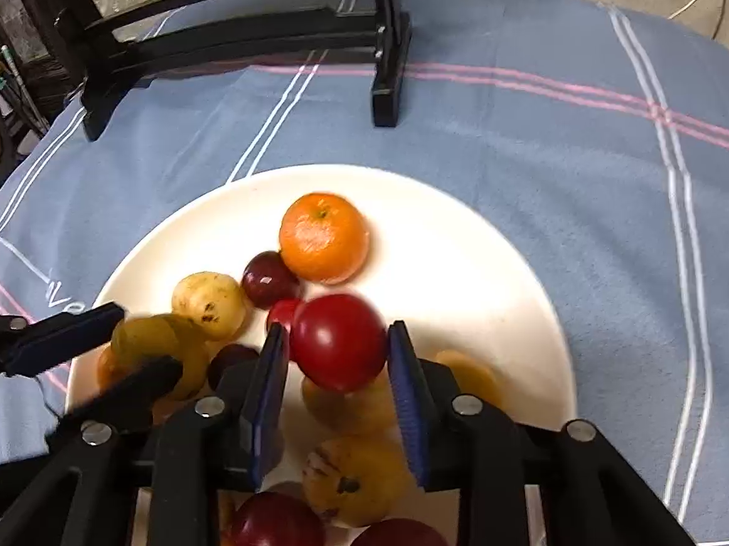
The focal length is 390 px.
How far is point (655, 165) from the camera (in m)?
0.188
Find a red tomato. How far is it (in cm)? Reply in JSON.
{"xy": [337, 340], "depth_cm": 10.2}
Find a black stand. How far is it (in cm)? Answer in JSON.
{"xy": [244, 39], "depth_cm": 31.7}
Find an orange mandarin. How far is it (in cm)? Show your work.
Location: (322, 237)
Opposite edges: (279, 229), (370, 247)
Size in the image = √((370 - 279)² + (247 - 229)²) = 93 px
Real size ≈ 4.6 cm
Depth = focal length · real size / size in the image = 390 · 4.6 / 93 = 19.3 cm
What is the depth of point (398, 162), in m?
0.251
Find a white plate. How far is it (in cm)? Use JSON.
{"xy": [470, 278], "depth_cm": 17.3}
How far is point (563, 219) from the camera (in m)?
0.192
